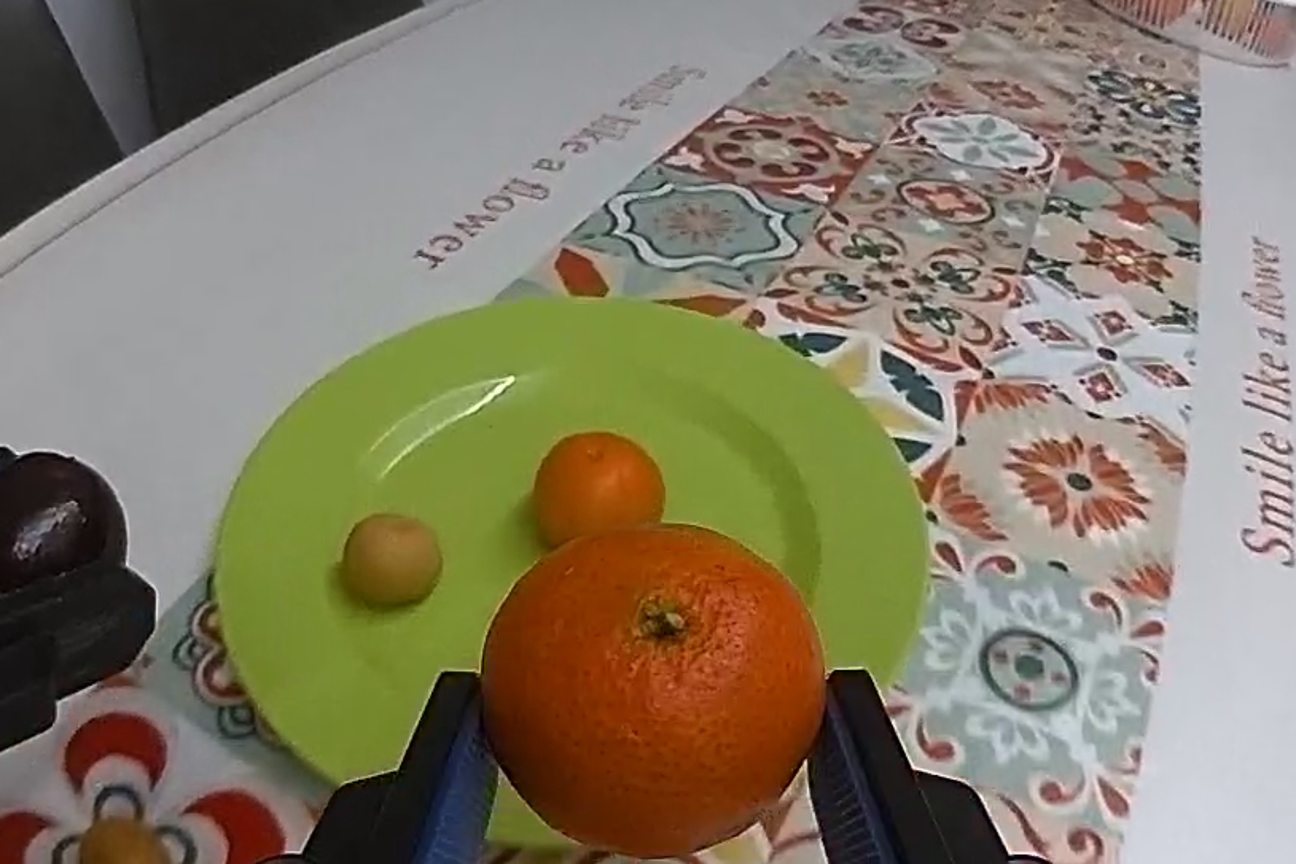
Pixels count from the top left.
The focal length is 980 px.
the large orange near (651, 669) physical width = 4.0 centimetres
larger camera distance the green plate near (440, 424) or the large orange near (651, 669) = the green plate
